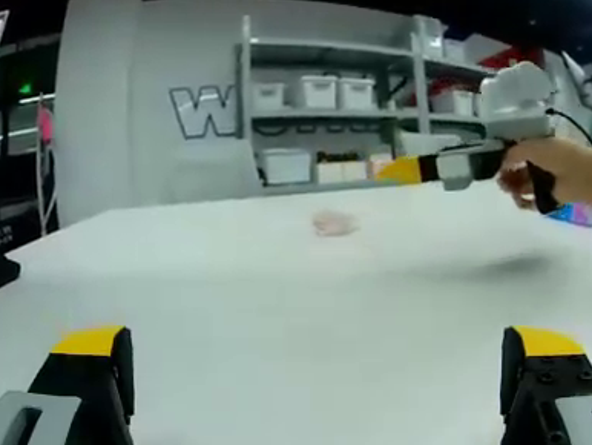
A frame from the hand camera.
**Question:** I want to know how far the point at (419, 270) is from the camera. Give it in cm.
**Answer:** 31.0cm

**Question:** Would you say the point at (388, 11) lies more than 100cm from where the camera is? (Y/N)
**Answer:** Y

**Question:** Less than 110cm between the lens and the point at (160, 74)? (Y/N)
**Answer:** N

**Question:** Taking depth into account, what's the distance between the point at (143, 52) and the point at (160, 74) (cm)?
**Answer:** 28.3cm

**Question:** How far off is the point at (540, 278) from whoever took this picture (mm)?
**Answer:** 235mm

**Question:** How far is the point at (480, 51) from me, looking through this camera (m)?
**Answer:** 3.627m

